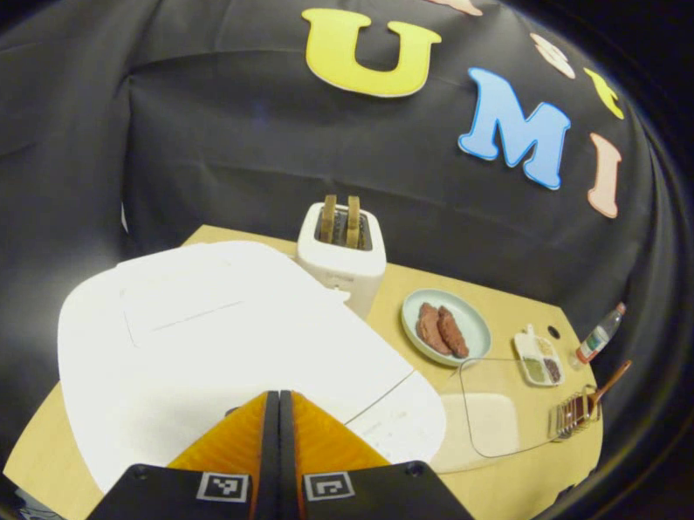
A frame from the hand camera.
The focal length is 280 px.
**Question:** Is the blue plate at <446, 326> located more distant from the camera compared to the white toaster at <341, 252>? Answer yes or no.
**Answer:** Yes

**Question:** I need to know which of point <340, 277> and point <204, 172> is farther from the camera.
**Answer:** Point <204, 172> is the farther one.

**Question:** distance point <406, 290> and the blue plate at <446, 326>
[cm]
**Answer:** About 16.7 centimetres apart.

**Question:** Which of point <379, 322> and point <247, 152> is the camera farther from?
**Answer:** Point <247, 152> is the farther one.

**Question:** Say the depth of point <406, 290>. [cm]
**Answer:** I'd estimate 68.0 centimetres.

**Question:** Please report the distance between the lens and point <360, 92>. [cm]
**Answer:** Looks like 57.0 centimetres.

**Question:** What's the camera's distance to point <103, 163> in cm?
**Answer:** 49.8 centimetres from the camera.

